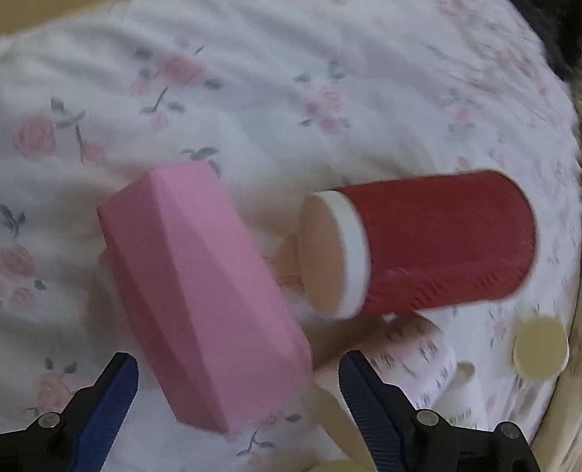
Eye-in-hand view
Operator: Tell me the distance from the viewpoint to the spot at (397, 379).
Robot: 12.9 centimeters.
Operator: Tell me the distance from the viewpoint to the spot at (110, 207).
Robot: 9.8 centimeters.
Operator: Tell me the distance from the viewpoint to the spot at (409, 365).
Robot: 13.5 centimeters.
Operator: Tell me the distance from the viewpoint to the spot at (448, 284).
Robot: 13.5 centimeters.
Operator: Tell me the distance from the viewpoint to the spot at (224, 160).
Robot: 15.5 centimeters.
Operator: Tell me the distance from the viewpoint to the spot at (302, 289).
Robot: 16.8 centimeters.
